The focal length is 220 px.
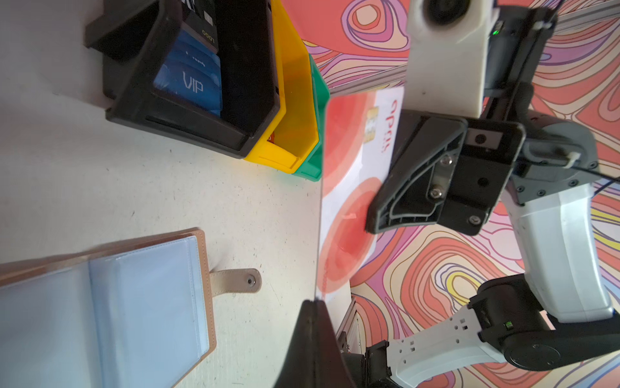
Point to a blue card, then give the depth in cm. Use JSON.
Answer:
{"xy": [191, 84], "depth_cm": 19.5}

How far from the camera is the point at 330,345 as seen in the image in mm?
68

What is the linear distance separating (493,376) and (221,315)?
2.798 ft

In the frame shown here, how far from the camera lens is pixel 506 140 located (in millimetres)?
131

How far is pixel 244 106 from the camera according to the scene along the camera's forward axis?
0.751 ft

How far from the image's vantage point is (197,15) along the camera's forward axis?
212 mm

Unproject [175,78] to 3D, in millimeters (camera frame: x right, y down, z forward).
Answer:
(-114, -87, 180)

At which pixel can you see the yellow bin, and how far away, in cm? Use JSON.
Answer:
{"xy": [294, 100], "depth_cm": 34.5}

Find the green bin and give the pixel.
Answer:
(315, 168)

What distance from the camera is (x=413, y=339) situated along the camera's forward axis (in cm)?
38.7

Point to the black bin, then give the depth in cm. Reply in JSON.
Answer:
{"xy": [187, 131], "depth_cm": 17.1}

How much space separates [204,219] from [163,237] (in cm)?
4.3

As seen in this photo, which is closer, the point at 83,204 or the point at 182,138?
the point at 83,204

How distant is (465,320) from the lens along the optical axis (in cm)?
33.4

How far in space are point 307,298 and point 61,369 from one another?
13.50 inches

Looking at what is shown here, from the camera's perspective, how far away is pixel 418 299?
714 millimetres

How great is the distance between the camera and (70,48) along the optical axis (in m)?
0.135

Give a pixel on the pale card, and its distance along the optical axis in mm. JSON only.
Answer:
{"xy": [346, 188], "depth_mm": 83}

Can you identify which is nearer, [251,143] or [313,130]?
[251,143]

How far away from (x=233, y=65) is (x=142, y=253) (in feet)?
0.640

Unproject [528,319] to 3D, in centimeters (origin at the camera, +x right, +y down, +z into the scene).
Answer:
(28.4, 15.7, 28.2)

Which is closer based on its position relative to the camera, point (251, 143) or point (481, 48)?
point (481, 48)
